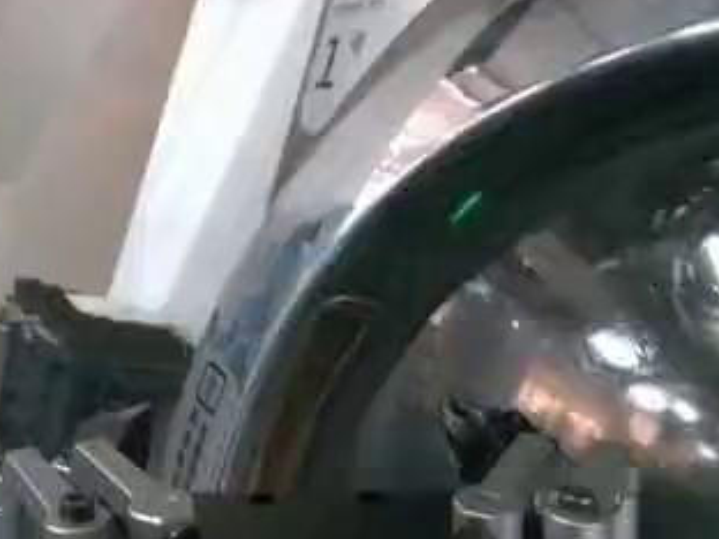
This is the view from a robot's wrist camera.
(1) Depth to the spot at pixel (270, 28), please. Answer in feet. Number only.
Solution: 5.5
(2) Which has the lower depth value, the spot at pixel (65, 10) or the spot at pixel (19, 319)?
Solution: spot at pixel (65, 10)
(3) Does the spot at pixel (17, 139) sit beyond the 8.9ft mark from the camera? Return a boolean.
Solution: false
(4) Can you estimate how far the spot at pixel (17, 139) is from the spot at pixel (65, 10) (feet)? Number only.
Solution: 0.9
